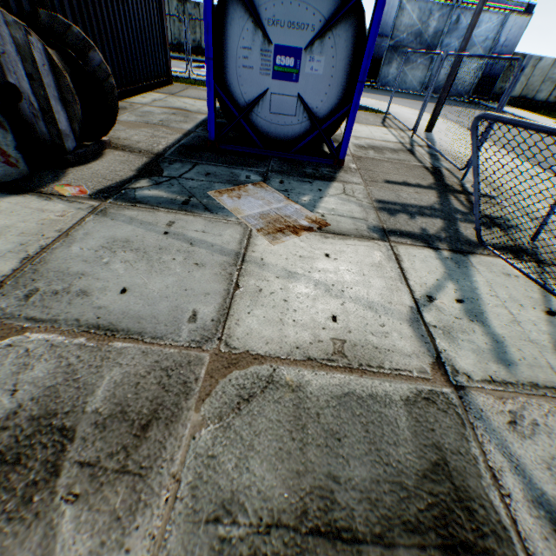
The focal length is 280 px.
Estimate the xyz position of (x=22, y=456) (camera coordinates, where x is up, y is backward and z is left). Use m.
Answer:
(-0.99, -1.54, 1.41)

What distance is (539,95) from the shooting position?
78.8 feet

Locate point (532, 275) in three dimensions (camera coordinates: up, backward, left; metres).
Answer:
(0.03, -3.48, -3.18)

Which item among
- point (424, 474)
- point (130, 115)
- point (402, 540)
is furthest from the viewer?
point (130, 115)

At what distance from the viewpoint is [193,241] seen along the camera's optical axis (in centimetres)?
326

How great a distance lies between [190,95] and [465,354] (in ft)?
38.7

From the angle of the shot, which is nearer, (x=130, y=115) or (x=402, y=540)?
(x=402, y=540)

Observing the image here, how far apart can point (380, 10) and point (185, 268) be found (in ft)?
17.1

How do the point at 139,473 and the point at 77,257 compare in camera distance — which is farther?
the point at 77,257

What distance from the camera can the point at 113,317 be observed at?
7.58ft

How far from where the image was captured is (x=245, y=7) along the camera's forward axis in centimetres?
465

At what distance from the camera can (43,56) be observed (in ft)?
11.7

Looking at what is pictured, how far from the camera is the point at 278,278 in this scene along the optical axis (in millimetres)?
2941

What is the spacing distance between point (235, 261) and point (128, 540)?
2.27 m

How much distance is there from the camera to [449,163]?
725cm

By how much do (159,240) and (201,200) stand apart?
1.14 metres

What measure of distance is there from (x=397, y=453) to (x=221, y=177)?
450 centimetres

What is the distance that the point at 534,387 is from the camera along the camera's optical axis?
2.28 meters

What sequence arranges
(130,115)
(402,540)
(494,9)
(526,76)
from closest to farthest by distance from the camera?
(402,540), (130,115), (494,9), (526,76)

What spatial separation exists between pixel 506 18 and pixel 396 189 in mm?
27945

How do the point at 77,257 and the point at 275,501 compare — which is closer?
the point at 275,501

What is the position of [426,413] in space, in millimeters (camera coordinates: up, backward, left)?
(-977, -1998, -1065)

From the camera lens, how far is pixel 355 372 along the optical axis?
7.18 ft
